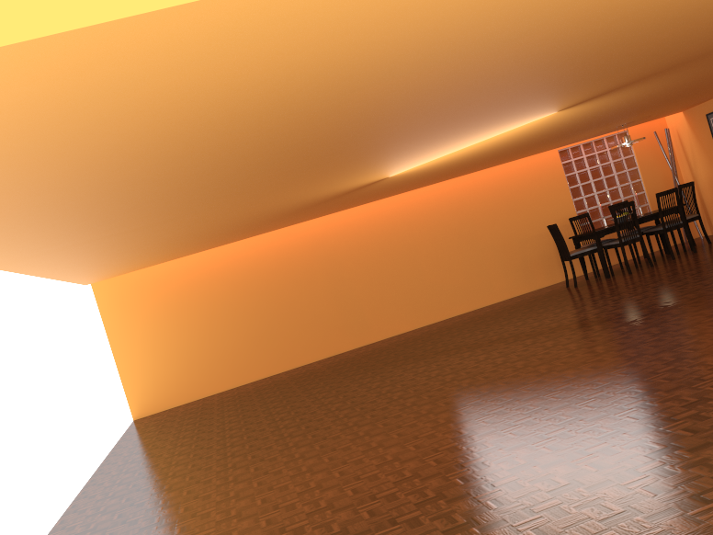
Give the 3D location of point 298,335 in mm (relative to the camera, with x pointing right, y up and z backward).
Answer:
(-739, -869, -10328)

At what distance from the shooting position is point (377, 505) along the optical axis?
3481mm

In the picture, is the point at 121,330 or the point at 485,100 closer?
the point at 485,100

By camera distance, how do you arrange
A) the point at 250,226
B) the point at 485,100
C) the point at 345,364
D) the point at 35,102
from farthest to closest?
the point at 345,364 > the point at 250,226 > the point at 485,100 > the point at 35,102

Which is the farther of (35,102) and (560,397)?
(560,397)

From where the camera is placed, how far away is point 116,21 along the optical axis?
1916 mm

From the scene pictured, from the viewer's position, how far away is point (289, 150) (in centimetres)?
444

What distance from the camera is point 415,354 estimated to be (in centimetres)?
807

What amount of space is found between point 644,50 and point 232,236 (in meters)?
5.28

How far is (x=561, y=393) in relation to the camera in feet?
14.7

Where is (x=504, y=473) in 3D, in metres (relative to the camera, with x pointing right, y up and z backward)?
(0.62, -0.86, -3.37)

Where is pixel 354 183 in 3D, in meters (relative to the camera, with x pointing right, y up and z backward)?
(-0.02, 0.74, -7.22)

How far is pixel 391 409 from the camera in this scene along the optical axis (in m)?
5.55

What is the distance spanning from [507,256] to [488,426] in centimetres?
679

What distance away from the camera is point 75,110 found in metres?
2.52

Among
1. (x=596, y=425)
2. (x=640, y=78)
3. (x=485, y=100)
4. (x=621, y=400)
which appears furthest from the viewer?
(x=640, y=78)

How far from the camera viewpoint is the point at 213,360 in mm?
10139

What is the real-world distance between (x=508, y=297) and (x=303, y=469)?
6709 mm

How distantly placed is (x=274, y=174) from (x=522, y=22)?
236 cm

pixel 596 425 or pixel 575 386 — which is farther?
pixel 575 386

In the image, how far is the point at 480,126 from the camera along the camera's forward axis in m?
5.92

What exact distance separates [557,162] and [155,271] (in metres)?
5.48

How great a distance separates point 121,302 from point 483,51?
750 centimetres
